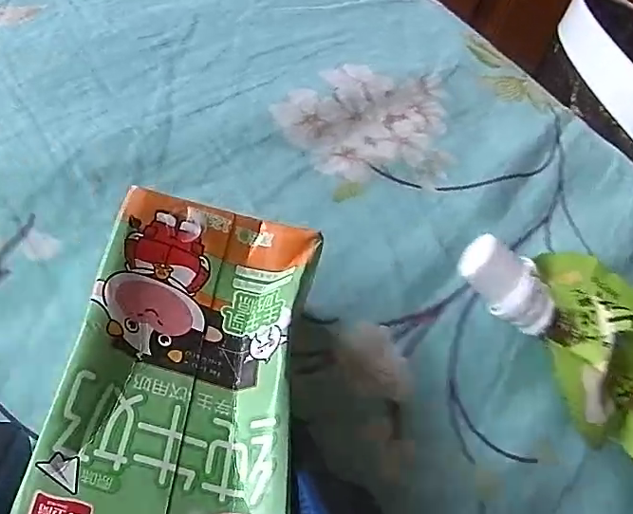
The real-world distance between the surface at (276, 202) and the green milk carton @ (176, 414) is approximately 7.2 cm.
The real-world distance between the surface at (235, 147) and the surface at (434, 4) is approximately 13.6 cm.
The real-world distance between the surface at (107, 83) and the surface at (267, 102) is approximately 4.8 cm.
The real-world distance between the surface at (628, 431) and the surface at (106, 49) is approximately 18.7 cm.
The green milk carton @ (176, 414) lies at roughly 9.4 cm from the camera.
